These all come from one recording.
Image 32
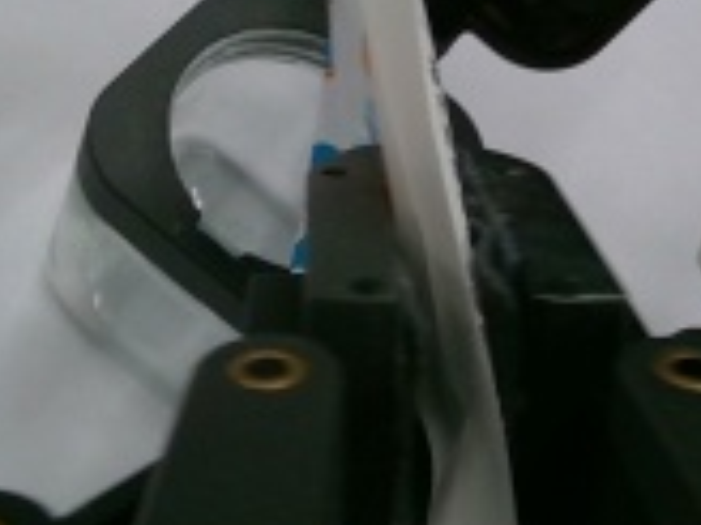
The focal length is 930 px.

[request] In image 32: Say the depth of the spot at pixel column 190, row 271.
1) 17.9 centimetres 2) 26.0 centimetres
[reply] 1)
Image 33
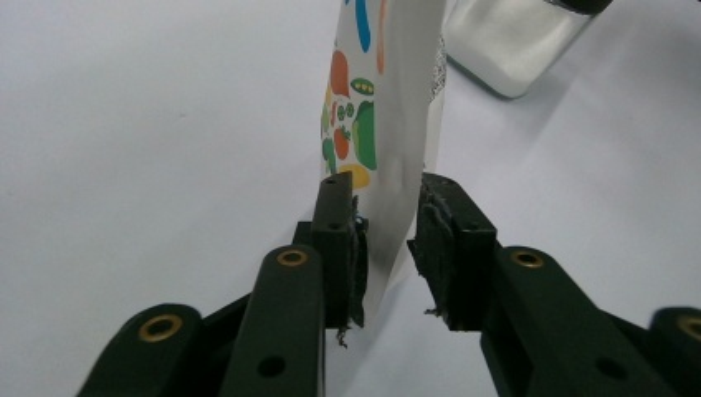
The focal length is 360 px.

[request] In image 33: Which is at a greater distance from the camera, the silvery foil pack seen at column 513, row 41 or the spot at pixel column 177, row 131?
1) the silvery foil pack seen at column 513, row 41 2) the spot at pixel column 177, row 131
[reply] 1)
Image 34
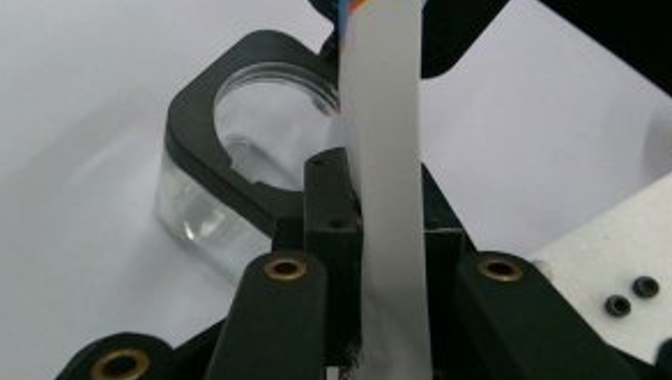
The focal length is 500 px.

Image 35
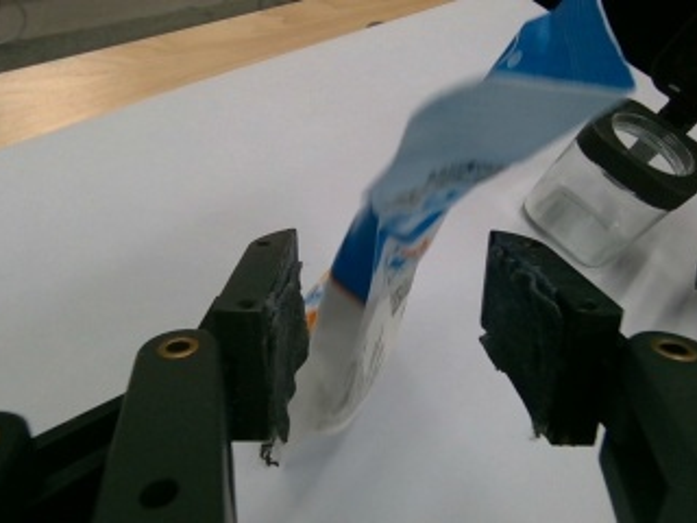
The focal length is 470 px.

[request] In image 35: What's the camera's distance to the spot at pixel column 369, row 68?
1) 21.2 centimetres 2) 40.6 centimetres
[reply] 2)
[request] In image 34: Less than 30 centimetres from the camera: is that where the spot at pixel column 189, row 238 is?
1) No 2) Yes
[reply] 2)
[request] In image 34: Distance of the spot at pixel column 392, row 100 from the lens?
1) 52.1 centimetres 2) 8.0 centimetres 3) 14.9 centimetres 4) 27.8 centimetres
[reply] 2)
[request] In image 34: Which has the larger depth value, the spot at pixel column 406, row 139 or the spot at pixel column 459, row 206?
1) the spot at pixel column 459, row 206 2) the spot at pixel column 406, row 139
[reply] 1)
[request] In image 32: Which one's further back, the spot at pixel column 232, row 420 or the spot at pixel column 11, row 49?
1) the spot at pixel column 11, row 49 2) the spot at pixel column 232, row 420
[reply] 1)
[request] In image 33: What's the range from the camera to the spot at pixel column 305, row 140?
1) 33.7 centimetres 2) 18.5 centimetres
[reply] 2)
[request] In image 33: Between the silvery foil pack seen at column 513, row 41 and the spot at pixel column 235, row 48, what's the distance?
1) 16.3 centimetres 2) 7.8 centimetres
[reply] 1)
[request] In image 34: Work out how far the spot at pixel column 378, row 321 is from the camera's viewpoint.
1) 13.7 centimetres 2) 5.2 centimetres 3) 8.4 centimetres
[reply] 3)
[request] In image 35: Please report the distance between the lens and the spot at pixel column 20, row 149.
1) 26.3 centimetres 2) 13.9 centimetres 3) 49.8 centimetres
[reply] 1)
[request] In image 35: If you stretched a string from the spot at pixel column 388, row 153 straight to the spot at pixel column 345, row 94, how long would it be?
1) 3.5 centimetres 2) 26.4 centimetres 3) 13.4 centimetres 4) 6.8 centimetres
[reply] 4)
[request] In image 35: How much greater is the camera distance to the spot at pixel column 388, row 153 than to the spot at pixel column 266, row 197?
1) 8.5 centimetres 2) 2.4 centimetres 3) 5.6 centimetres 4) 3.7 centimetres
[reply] 3)
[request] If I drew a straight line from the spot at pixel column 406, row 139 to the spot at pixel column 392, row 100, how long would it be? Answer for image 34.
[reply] 0.7 centimetres
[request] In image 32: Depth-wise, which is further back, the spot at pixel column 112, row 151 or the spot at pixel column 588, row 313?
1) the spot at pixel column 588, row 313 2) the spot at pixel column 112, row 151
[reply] 2)
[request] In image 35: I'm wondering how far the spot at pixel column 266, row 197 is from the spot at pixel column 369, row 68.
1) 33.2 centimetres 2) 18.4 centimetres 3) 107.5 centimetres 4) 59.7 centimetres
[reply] 2)
